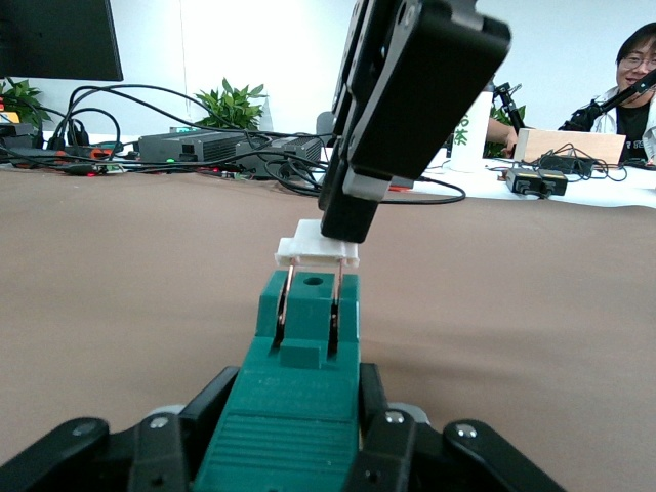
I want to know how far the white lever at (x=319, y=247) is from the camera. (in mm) 191 mm
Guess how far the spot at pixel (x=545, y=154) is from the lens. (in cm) 100.7 cm
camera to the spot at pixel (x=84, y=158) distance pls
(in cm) 66.8 cm
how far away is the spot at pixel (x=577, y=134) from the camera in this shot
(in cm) 108.6 cm
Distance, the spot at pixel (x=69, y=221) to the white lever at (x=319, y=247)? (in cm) 33.2 cm
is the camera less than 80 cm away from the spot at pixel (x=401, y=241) yes
